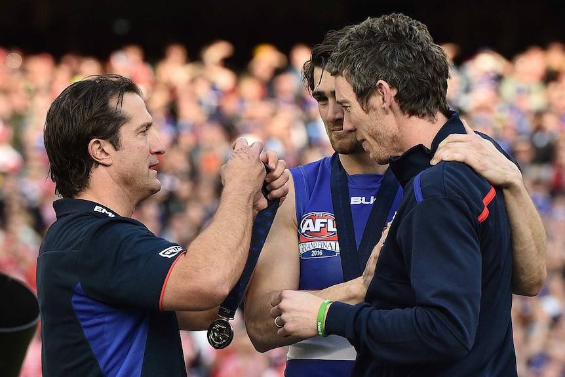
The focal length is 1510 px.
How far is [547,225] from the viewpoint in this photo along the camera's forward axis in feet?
57.7

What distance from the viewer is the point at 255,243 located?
5.80 meters

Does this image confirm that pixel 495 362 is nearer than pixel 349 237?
Yes

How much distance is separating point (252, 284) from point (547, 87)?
658 inches

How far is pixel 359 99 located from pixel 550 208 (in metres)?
13.5

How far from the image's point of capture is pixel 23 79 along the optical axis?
19.9 meters

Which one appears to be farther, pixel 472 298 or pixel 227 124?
pixel 227 124

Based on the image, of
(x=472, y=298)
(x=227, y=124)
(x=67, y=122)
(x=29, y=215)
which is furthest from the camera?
(x=227, y=124)

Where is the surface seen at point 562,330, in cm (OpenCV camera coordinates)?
(292, 148, 1578)

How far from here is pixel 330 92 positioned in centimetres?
632

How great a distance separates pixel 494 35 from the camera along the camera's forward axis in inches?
1056

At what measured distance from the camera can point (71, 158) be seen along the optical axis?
524 centimetres

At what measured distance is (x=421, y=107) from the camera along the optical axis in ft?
15.7

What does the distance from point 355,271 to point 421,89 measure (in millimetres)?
1239

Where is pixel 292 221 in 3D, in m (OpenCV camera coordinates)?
(0.04, 0.14, 6.23)

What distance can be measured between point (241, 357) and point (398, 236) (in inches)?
389

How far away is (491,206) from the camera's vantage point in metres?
4.43

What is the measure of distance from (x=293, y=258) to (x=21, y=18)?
20115mm

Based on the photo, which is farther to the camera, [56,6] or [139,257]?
[56,6]

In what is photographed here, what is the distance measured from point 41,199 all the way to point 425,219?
1304 centimetres

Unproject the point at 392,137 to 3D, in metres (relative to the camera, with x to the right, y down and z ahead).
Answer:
(0.35, -0.17, 4.88)

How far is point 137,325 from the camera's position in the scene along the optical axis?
16.0 feet

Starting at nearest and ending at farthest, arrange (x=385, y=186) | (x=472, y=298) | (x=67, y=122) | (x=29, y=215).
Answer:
(x=472, y=298) < (x=67, y=122) < (x=385, y=186) < (x=29, y=215)
